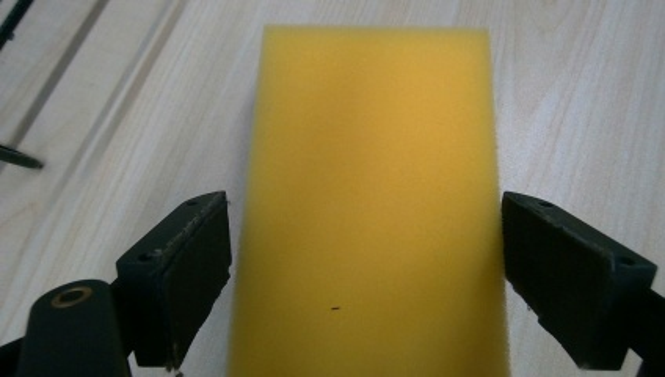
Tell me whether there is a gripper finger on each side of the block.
Yes, one on each side.
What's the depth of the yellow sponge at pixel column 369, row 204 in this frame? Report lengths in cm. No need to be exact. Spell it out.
nine centimetres
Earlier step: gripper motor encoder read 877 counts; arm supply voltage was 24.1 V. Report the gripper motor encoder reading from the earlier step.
The gripper motor encoder read 877 counts.
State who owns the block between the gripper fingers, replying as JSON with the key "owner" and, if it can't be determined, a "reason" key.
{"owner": null, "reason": "The photo can't show who owns the block."}
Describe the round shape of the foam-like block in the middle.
The block isn't round; it is rectangular.
